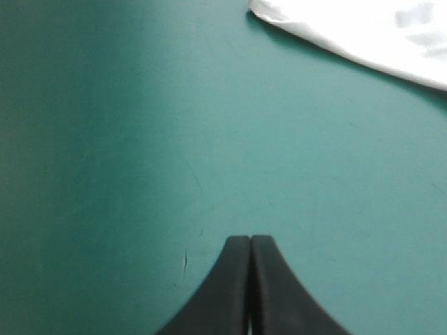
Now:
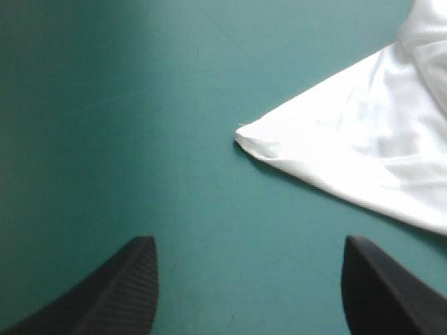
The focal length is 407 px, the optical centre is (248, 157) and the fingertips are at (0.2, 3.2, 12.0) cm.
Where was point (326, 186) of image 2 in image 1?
[338, 49]
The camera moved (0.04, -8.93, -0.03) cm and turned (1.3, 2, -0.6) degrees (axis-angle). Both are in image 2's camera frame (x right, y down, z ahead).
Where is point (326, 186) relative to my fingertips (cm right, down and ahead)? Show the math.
Match in image 1: (338, 49)
Lens distortion: small
With the camera's turn undone = (338, 49) rotated by (-1.3, -2, 0.6) degrees = (324, 60)
Disparity in y = 60 - 186 = -126 px
Pixels from centre = 60 - 157 = -97 px
Depth = (focal length * move down - pixels from centre * move ahead) / disparity = (407 * (-8.93) - (-97) * (-0.03)) / (-126) = (-3634.51 - 2.91) / (-126) = -3637.42 / (-126) = 28.9 cm
Right of the camera = (x - centre x) * depth / focal length = (326 - 248) * 28.9 / 407 = 5.5 cm
Down from the camera = (y - centre y) * depth / focal length = (186 - 157) * 28.9 / 407 = 2.1 cm
From the fingertips = (right, down, depth) - fingertips = (5.5, 2.1, 28.9) - (0.2, 3.2, 12.0) = (5.3, -1.1, 16.9) cm
If I closed now, would that point be between the fingertips? no
